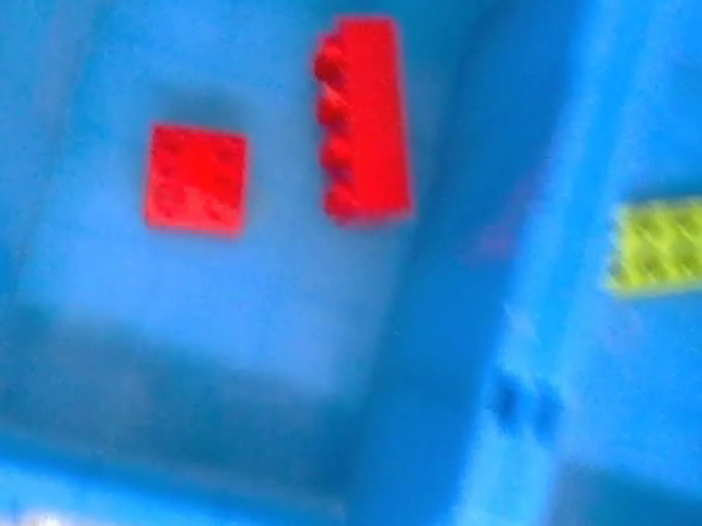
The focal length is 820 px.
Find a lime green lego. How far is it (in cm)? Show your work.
Location: (677, 245)
Opposite edges: (668, 201), (677, 291)
Apparent span = √((677 - 668)² + (291 - 201)²) = 90 px
Physical span ≈ 3.5 cm
Distance from the camera = focal length × physical span / apparent span = 820 × 3.5 / 90 = 31.9 cm
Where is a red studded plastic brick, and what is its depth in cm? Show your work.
Location: (358, 65)
Opposite edges: (353, 16), (371, 220)
Apparent span = √((371 - 353)² + (220 - 16)²) = 205 px
Physical span ≈ 6.6 cm
Distance from the camera = focal length × physical span / apparent span = 820 × 6.6 / 205 = 26.4 cm
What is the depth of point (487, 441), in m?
0.193
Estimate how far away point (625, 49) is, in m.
0.200
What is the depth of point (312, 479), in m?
0.293
